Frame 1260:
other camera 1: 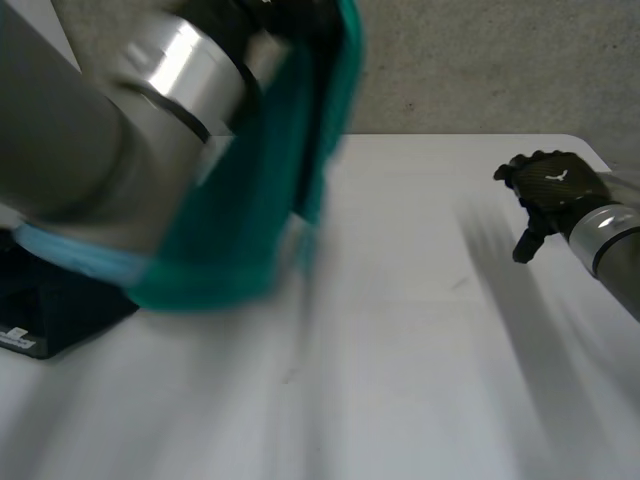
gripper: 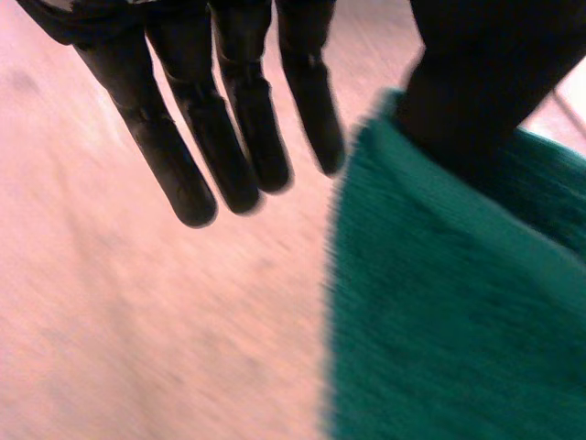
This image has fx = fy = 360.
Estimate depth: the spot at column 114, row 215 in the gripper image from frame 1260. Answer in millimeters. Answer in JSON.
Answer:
{"answer_mm": 650}
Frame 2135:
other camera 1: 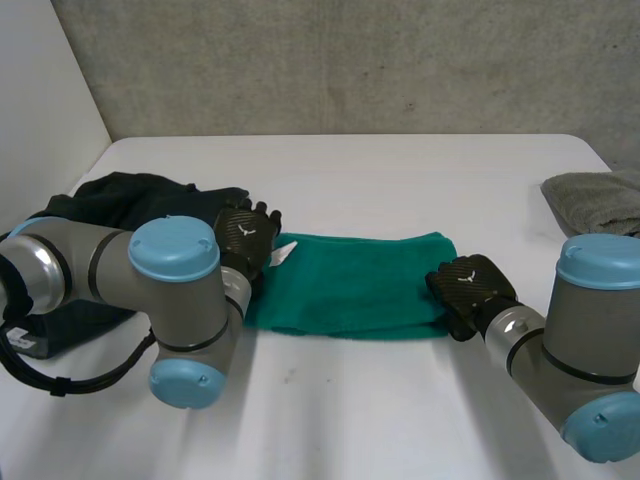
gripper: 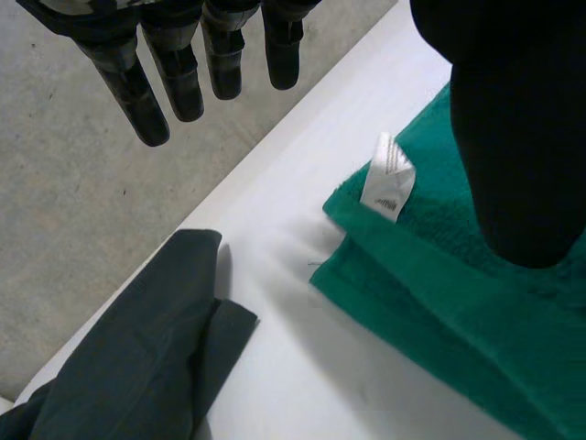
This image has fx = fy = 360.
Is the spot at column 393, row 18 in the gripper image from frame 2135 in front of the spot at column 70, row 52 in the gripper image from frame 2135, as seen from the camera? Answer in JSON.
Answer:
{"answer": false}
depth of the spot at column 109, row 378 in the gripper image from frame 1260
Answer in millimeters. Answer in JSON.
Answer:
{"answer_mm": 527}
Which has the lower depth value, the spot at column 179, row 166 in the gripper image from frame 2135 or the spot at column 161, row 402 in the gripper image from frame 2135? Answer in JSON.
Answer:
{"answer": "spot at column 161, row 402 in the gripper image from frame 2135"}
